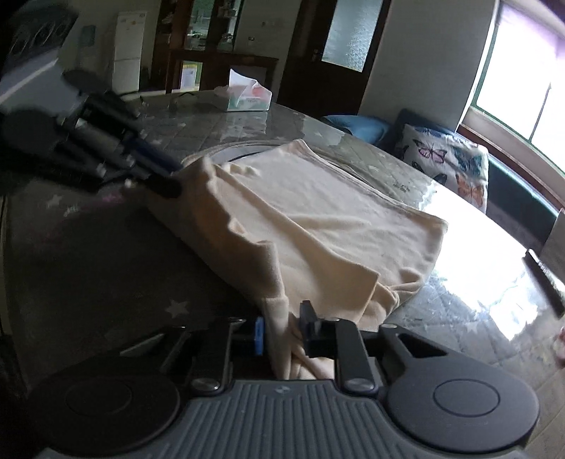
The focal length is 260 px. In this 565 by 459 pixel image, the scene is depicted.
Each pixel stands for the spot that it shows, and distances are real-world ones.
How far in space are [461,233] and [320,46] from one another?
2526 millimetres

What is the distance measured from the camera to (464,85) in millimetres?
1234

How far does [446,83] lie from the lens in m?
1.316

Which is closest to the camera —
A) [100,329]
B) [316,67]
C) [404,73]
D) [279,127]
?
[100,329]

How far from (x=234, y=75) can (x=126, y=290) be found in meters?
0.542

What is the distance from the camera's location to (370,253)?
252 millimetres

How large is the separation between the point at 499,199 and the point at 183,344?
1.905 m

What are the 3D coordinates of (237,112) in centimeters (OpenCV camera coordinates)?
(-10.1, -30.3, 54.0)

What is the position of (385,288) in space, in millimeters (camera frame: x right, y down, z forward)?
(80, 34, 191)

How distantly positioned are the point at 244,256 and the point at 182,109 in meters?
0.510

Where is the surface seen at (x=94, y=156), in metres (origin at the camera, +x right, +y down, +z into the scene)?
(-0.123, -0.058, 0.133)

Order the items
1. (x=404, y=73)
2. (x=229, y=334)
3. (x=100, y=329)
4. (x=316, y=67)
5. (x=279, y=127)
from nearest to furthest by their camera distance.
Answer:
(x=229, y=334) < (x=100, y=329) < (x=279, y=127) < (x=404, y=73) < (x=316, y=67)

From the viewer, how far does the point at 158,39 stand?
303.9 centimetres

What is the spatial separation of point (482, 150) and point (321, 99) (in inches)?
60.24

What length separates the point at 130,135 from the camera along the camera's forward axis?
0.177m

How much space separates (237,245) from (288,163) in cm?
24.8

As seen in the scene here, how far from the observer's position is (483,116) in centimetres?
158.9

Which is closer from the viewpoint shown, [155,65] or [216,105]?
[216,105]

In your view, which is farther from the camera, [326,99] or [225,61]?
[326,99]

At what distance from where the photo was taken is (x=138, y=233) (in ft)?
0.684

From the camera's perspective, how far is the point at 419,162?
1.263 metres

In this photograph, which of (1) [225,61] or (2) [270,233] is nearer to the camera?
(2) [270,233]

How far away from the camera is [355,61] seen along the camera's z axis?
6.297ft
